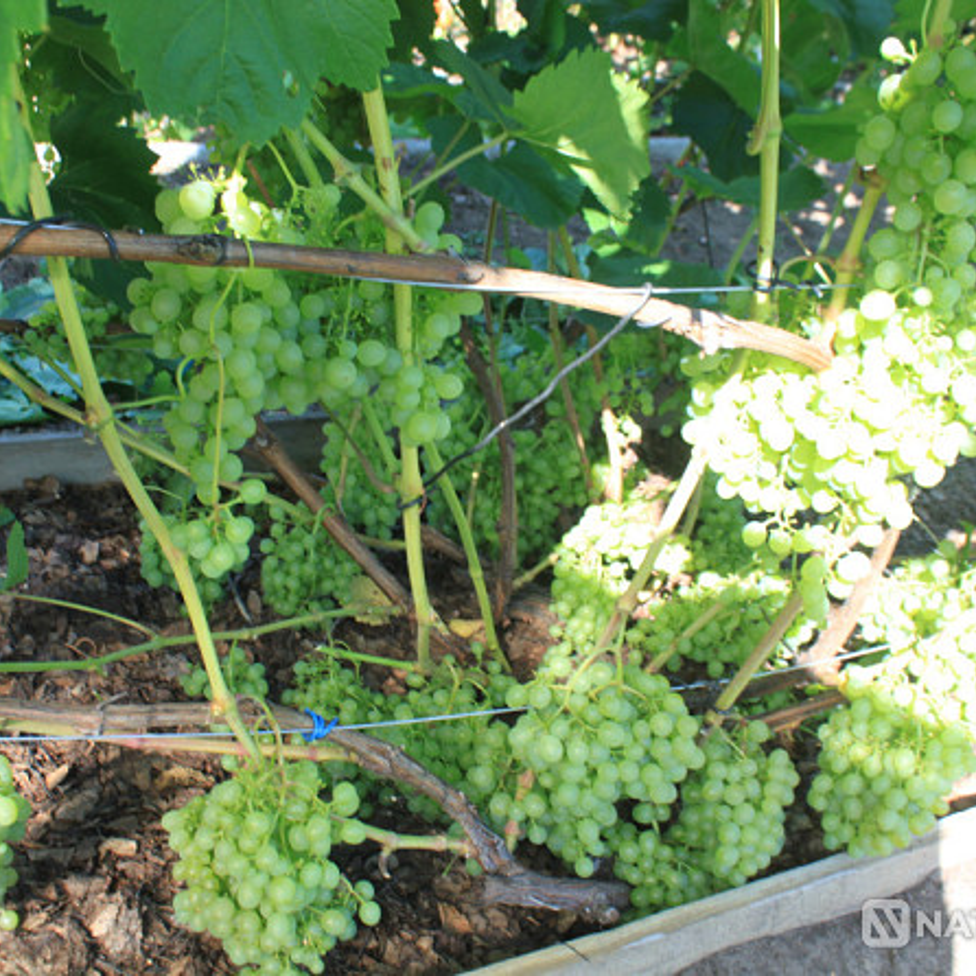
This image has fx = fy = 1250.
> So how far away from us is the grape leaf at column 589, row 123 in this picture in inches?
About 43.0 in
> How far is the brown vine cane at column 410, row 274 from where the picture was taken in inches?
About 37.8 in
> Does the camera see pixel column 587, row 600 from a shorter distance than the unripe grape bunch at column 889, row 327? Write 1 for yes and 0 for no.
0
